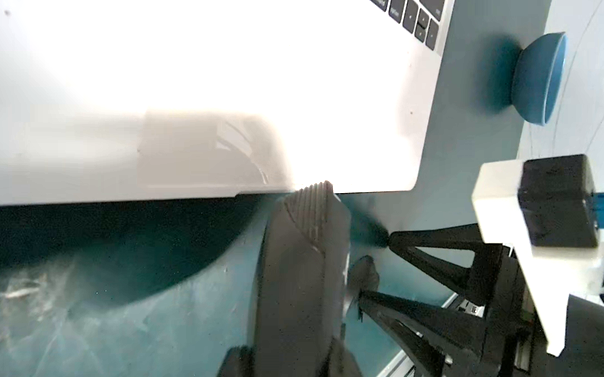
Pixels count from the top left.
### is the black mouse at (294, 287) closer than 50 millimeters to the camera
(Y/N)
N

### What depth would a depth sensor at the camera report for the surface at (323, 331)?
85 millimeters

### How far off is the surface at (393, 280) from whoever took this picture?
318 millimeters

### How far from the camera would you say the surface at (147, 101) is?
108 millimeters

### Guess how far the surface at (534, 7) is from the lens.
513 millimeters

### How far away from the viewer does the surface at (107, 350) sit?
125 millimeters

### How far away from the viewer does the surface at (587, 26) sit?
629 millimeters

